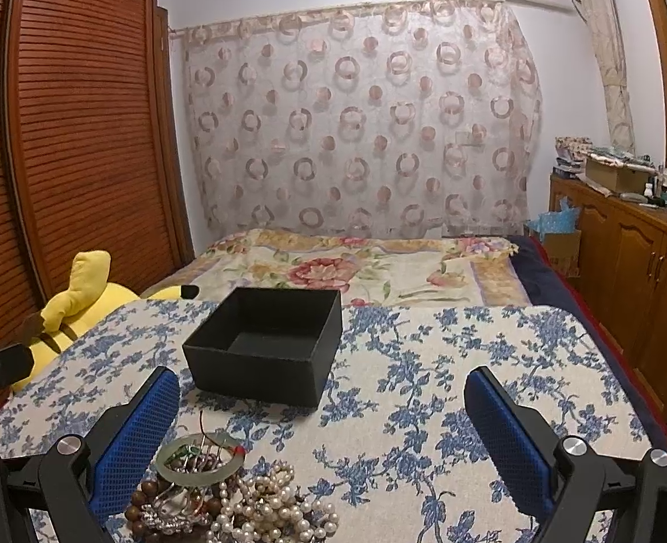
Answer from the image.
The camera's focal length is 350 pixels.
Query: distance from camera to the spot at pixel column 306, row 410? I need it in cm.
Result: 30 centimeters
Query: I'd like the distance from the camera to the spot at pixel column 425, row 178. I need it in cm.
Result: 208 centimeters
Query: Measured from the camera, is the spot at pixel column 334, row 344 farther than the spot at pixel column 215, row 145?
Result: no
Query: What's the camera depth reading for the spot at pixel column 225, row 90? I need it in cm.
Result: 203 centimeters
